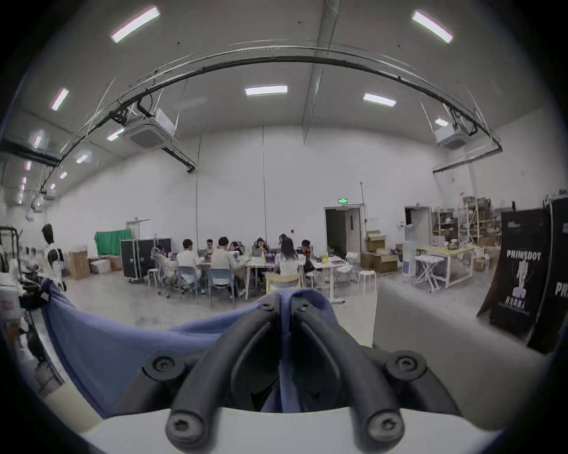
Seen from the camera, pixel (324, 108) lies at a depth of 500.2 cm.
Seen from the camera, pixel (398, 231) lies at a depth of 605.4 cm.
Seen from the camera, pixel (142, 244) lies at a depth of 392.7 cm.
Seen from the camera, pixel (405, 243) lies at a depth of 379.7 cm.
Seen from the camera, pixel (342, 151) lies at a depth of 604.2 cm.
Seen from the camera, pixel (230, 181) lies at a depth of 584.6 cm.
